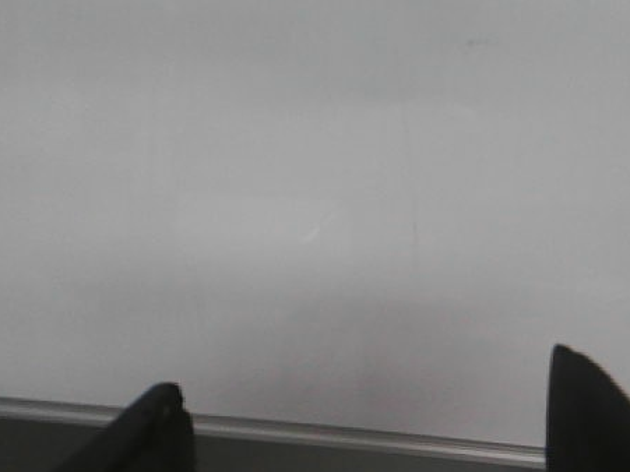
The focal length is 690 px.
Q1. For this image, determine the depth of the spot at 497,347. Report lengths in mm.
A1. 360 mm

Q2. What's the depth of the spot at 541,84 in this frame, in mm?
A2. 275 mm

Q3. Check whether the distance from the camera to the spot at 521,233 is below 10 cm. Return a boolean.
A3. false

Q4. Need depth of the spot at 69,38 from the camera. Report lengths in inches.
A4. 11.6 in

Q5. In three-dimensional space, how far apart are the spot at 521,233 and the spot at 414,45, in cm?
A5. 10.4 cm

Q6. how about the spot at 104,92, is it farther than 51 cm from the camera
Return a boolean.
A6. false

